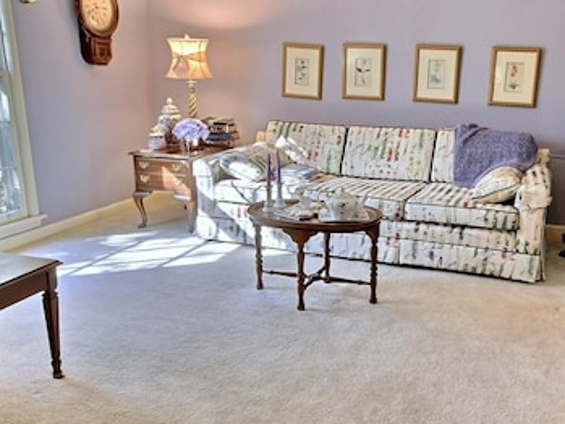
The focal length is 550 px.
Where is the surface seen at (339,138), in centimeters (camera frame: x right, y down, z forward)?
(46, -59, 434)

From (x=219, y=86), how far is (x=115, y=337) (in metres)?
2.84

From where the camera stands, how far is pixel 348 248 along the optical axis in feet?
12.2

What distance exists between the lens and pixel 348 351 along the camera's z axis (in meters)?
2.56

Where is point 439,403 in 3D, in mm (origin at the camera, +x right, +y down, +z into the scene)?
(621, 753, 2167)

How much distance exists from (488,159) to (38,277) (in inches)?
114

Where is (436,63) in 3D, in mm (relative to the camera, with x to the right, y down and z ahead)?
(1199, -1153, 4180)

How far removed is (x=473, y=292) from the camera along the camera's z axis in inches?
125

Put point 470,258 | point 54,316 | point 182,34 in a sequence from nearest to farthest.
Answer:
point 54,316, point 470,258, point 182,34

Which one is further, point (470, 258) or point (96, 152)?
point (96, 152)

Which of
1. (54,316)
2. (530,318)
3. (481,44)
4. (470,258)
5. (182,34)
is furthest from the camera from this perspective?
(182,34)

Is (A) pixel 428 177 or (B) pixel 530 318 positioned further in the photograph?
(A) pixel 428 177

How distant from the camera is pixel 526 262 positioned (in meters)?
3.24

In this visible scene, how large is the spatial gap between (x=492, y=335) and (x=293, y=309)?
1.03 m

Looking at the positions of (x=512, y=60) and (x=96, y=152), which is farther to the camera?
(x=96, y=152)

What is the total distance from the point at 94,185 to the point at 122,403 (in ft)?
9.08

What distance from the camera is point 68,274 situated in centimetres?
354

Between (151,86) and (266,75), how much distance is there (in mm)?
1154

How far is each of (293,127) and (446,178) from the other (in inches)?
51.3

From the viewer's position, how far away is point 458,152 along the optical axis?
3.85 metres

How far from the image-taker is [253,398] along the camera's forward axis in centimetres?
225

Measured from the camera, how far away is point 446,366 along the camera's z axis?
2419 millimetres

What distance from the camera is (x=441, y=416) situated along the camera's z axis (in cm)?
209
